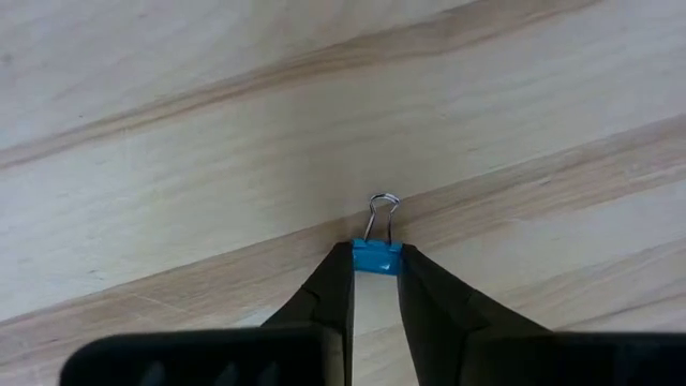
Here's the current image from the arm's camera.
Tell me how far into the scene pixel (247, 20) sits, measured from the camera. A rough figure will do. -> 3 inches
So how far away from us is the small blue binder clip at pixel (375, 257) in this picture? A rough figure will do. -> 4 inches
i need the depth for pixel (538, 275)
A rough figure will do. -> 4 inches
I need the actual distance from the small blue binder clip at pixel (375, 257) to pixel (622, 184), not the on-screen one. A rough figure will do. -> 3 inches
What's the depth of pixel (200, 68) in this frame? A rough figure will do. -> 3 inches
